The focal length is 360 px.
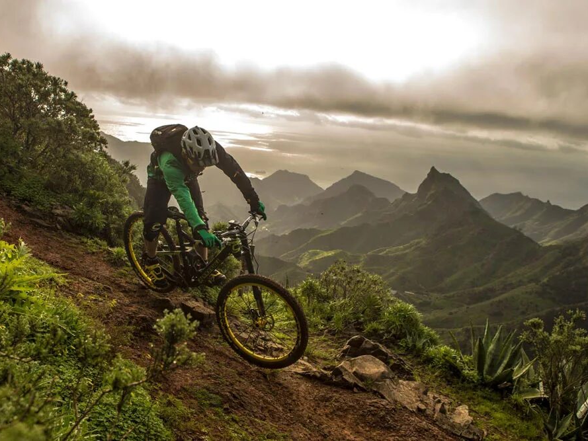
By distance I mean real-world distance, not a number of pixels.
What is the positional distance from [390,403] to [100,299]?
4.87 meters

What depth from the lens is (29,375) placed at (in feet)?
7.99

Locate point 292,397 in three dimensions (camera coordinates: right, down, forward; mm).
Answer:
(-16, 2553, 5214)

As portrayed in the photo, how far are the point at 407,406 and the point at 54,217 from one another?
917 centimetres

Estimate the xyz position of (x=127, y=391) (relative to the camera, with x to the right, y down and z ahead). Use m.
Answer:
(-0.91, 0.94, 2.01)

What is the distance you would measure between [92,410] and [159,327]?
1.34 metres

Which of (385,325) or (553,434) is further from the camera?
(385,325)

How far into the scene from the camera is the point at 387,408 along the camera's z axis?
529cm

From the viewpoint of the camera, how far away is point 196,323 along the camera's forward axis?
220 centimetres

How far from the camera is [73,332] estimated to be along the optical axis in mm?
3979

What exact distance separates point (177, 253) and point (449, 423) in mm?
5290

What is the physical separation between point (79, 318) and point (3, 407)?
2968 millimetres

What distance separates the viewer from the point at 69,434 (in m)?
2.04

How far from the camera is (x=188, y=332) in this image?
210cm

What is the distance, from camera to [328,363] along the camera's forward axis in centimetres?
688

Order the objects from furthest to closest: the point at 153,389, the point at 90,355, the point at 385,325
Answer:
the point at 385,325
the point at 153,389
the point at 90,355

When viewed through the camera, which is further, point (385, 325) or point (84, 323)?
point (385, 325)

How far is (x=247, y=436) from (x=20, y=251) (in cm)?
335

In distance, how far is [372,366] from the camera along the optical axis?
6.33 m

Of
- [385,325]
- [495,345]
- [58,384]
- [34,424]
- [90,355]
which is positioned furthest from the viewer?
[385,325]

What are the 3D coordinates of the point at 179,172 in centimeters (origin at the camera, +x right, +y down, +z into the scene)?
(-178, -74, 570)

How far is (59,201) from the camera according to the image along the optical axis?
32.9 ft
